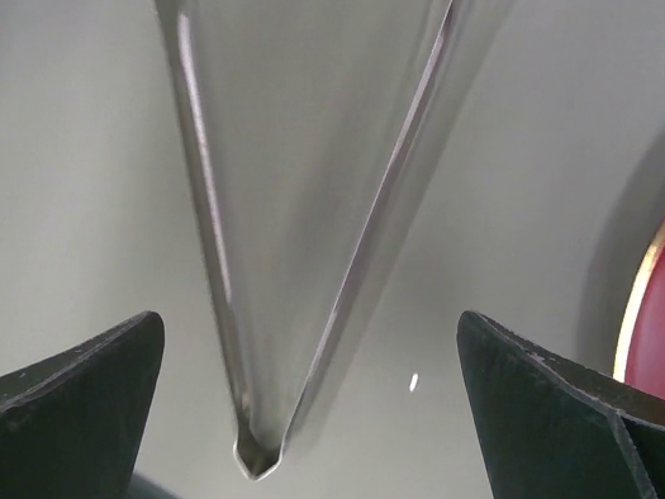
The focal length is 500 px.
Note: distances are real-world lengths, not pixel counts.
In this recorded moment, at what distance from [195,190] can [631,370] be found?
0.678 feet

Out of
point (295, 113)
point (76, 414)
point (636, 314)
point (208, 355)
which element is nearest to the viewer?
point (76, 414)

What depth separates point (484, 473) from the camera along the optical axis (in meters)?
0.226

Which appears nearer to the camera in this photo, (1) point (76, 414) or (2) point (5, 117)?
(1) point (76, 414)

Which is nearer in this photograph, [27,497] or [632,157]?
[27,497]

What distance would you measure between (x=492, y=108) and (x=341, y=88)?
0.213 feet

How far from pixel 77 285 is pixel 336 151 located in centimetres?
15.5

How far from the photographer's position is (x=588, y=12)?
197mm

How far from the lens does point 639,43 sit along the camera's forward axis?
0.195 metres

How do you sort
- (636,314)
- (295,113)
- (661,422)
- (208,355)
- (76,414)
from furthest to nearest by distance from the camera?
(208,355)
(295,113)
(636,314)
(76,414)
(661,422)

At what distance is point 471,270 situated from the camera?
21.7cm

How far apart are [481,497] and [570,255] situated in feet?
0.387

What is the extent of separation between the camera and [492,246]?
0.704ft

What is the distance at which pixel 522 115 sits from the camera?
8.13 inches

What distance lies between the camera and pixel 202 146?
0.774 ft

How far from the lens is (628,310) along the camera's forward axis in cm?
18.3

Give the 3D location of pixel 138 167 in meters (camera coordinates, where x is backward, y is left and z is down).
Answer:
(-0.244, 0.096, -0.041)

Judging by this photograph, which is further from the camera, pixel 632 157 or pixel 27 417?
pixel 632 157

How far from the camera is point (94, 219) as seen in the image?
0.252 meters

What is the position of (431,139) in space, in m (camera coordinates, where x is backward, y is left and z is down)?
(-0.215, -0.042, -0.047)

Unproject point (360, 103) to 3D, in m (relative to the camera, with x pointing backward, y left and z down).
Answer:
(-0.219, -0.012, -0.064)

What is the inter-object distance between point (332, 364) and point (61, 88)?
0.194 metres

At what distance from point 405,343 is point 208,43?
16.6cm
